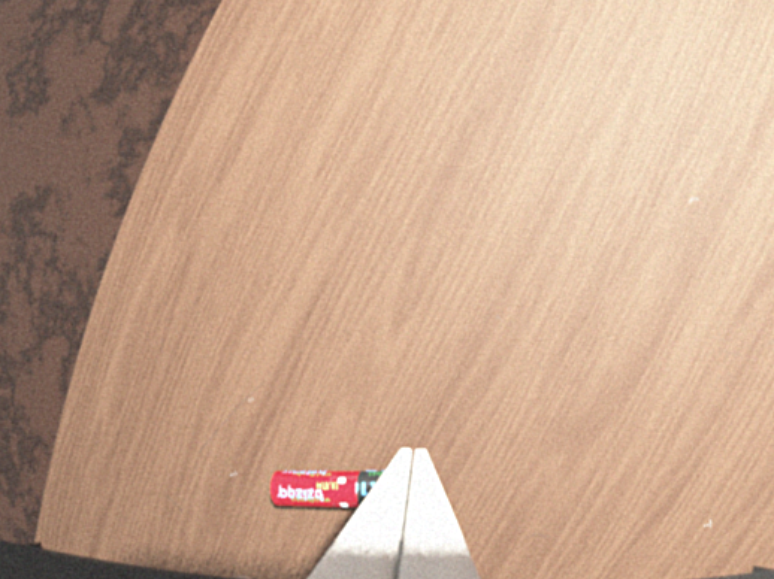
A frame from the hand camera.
> Sideways move to line up with the battery, please.
3.7 cm to the left
> Determine the lateral and vertical displacement of the end effector required to align it with point (275, 6) in the gripper's frame.
6.1 cm to the left / 14.3 cm up
> Give the lateral move that would center the gripper on point (619, 560).
7.7 cm to the right
> what's the side-to-side gap from the fingers to point (135, 375)
12.9 cm to the left
> Forward distance along the gripper's pointing direction, fingertips to the battery?
6.4 cm
> depth from camera for point (619, 560)
22.0 cm
